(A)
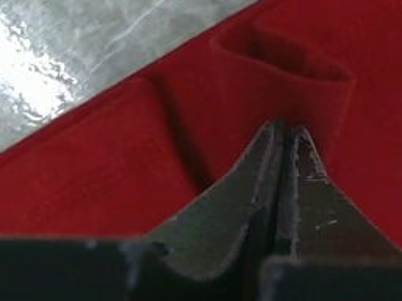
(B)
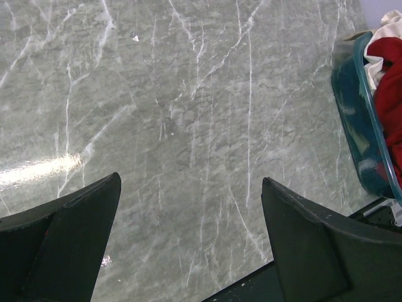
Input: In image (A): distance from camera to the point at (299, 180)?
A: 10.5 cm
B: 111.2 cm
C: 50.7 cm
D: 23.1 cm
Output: A: 10.5 cm
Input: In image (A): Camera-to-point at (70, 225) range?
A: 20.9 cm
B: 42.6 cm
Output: A: 20.9 cm
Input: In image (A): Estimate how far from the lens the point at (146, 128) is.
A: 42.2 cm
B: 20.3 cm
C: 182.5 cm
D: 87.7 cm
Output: B: 20.3 cm
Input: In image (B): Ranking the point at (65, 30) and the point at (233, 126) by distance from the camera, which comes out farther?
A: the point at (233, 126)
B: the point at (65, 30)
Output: A: the point at (233, 126)
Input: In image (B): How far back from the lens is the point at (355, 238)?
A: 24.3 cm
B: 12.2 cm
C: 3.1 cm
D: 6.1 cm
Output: D: 6.1 cm
